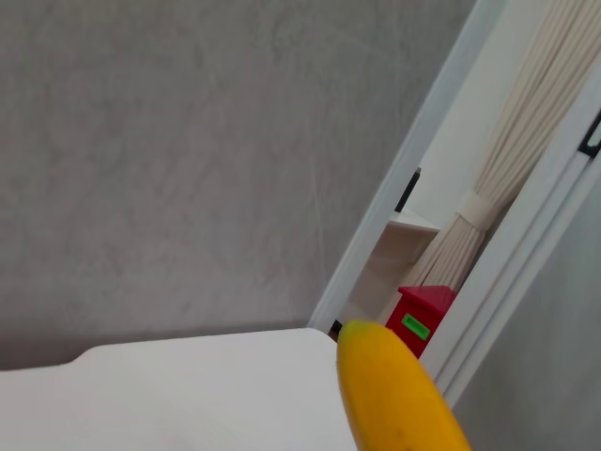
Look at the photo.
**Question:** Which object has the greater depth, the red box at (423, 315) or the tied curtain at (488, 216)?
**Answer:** The tied curtain.

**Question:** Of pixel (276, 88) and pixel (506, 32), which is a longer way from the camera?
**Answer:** Pixel (506, 32).

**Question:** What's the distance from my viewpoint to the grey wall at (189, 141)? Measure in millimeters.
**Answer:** ~534mm.

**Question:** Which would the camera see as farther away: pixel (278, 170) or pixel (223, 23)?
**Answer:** Pixel (278, 170).

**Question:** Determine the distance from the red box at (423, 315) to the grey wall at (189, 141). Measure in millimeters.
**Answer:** ~1294mm.

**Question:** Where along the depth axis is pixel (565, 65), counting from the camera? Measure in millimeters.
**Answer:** ~1803mm.

